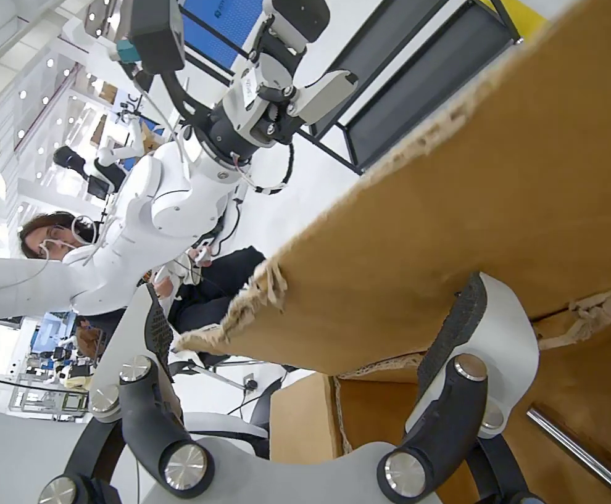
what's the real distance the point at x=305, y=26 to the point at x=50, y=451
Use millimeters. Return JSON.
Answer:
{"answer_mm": 546}
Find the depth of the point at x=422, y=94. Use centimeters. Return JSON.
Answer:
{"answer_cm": 135.1}
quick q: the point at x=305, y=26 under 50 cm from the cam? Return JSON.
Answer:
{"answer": true}
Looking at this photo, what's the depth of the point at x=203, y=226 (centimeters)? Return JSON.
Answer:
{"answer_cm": 36.2}
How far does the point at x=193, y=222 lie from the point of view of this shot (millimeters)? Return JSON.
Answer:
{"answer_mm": 350}
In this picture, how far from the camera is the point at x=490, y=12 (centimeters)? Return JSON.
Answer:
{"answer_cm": 114.0}
